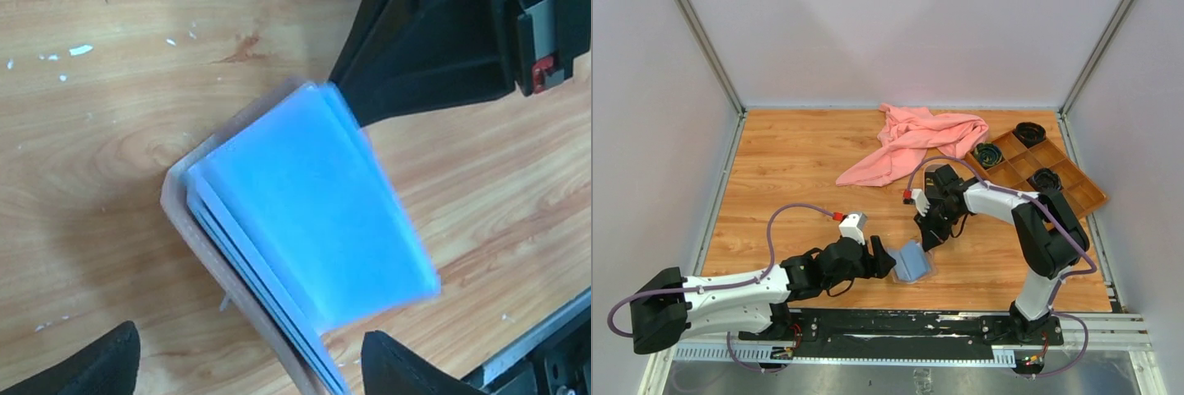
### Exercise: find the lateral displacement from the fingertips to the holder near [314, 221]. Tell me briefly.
Roughly 0.024 m to the right.

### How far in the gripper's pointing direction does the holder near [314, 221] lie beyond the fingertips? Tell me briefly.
About 0.075 m along the axis.

